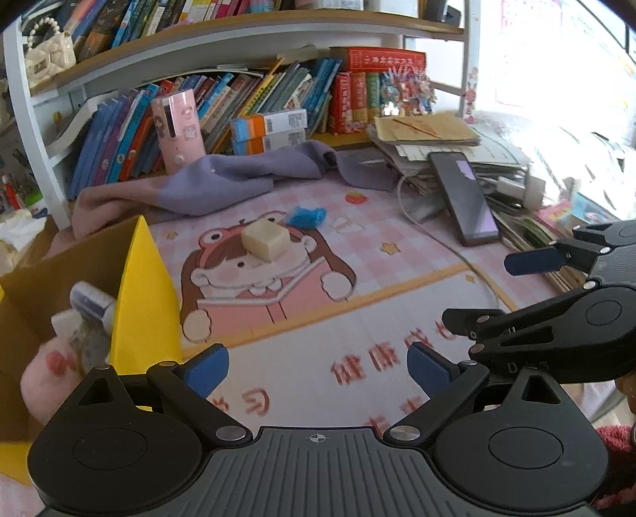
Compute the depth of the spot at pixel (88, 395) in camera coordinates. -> 2.6 in.
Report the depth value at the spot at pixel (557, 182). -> 31.4 in.
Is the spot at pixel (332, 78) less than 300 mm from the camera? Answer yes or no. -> no
